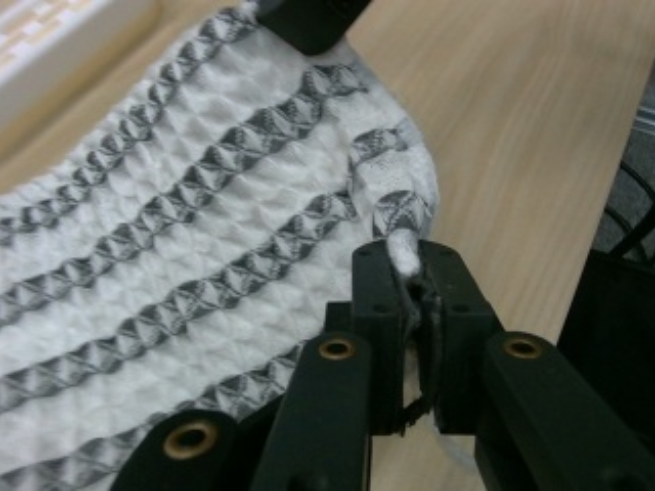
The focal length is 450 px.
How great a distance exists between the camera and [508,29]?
9.03 inches

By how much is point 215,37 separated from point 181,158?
0.048 m

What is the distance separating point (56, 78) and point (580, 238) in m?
0.250

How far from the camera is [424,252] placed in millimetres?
98

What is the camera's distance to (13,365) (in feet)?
0.514

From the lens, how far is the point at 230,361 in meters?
0.138

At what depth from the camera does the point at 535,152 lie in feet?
0.609

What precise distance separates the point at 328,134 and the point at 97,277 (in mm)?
100

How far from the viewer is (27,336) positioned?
0.533ft

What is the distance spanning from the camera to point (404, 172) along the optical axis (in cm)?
11.4

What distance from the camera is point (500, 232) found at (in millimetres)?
167

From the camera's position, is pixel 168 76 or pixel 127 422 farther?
pixel 168 76

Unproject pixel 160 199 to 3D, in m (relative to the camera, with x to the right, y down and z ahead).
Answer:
(-0.062, -0.017, 0.172)

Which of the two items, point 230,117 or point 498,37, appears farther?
point 498,37

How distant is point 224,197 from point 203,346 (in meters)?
0.053

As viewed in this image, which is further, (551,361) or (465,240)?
(465,240)

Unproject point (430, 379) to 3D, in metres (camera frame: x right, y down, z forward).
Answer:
(0.019, 0.025, 0.081)

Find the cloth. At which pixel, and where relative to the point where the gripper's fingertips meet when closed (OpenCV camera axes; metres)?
[138, 266], offset (-0.088, 0.000, 0.055)
